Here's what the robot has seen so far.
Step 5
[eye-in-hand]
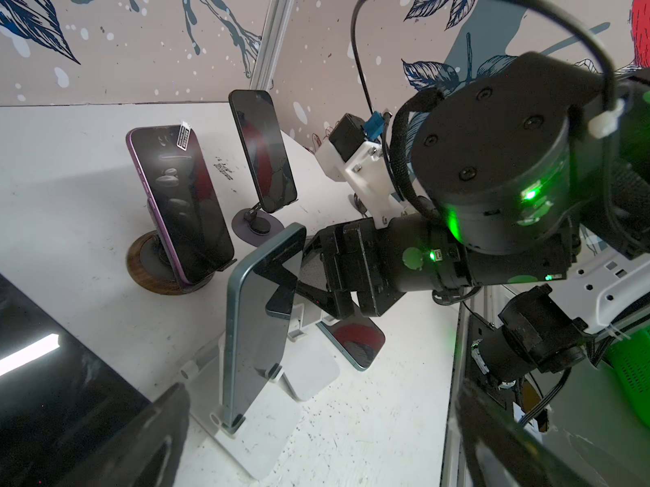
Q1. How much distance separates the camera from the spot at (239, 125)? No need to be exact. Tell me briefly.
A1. Close to 33 cm.

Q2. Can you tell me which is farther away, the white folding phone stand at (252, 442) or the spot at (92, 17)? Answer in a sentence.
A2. It's the spot at (92, 17).

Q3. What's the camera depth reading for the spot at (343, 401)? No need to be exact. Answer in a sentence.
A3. The camera is 30 cm from the spot at (343, 401).

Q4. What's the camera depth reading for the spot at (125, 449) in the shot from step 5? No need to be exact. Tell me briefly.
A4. 7 cm from the camera.

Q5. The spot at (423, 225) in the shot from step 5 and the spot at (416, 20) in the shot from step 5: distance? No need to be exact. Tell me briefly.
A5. ~57 cm

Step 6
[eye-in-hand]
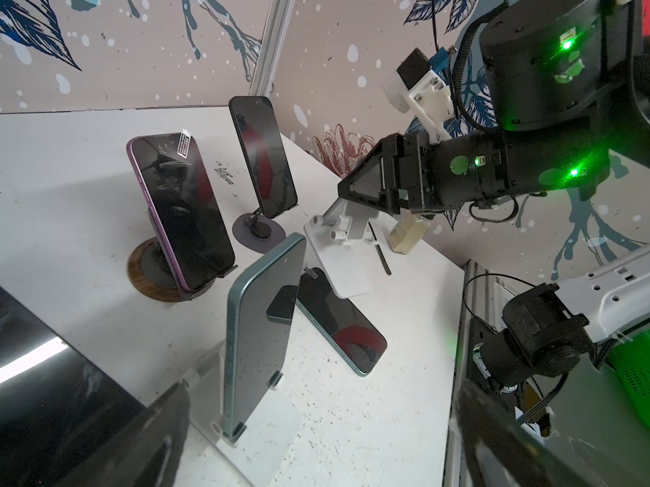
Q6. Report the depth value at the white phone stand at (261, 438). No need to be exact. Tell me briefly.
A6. Approximately 24 cm.

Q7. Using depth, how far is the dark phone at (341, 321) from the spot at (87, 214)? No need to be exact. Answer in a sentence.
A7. It comes to 34 cm.

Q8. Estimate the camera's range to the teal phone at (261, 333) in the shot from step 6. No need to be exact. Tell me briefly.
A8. Around 18 cm.

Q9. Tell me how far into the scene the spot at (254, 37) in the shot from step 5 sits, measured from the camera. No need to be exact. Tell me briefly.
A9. 70 cm, roughly.

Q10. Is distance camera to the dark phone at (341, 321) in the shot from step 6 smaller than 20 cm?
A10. no

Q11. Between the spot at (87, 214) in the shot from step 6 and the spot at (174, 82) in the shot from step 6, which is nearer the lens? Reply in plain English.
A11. The spot at (87, 214) in the shot from step 6, I think.

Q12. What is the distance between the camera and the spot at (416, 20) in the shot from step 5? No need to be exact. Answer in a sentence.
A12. I'd say 56 cm.

